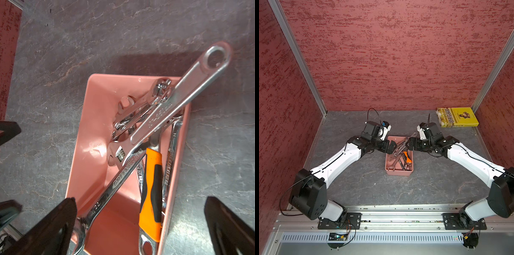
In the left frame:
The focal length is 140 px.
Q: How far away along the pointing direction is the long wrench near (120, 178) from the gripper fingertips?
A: 10.2 centimetres
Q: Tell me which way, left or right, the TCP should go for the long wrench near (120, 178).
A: Left
